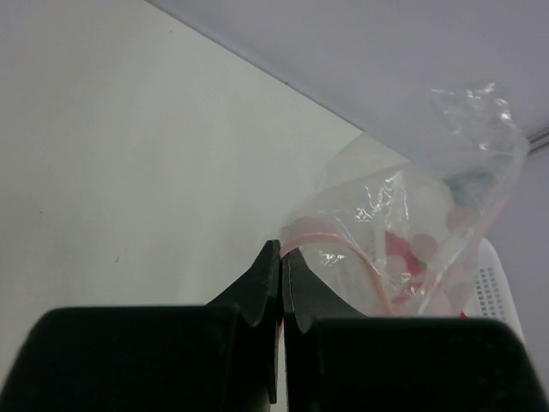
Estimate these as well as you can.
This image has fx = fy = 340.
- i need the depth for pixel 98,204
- 0.365 m
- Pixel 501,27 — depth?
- 0.567 m
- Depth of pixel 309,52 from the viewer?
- 0.630 m
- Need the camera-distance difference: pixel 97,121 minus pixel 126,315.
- 0.372 m
